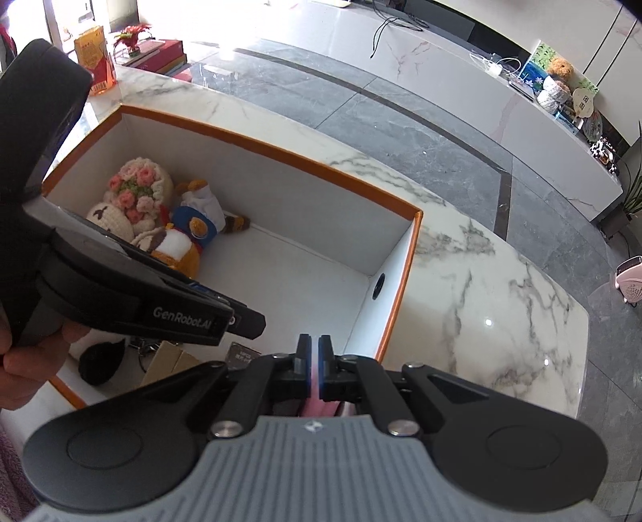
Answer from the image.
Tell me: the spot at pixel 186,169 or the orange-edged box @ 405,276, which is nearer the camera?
The orange-edged box @ 405,276

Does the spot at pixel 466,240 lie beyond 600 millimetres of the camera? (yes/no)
No

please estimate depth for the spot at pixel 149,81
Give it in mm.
Approximately 414 millimetres

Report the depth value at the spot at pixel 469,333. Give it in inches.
Approximately 11.7 inches

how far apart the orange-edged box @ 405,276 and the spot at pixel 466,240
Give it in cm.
Approximately 22.8 centimetres

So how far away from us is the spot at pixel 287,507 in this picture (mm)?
Approximately 37 millimetres

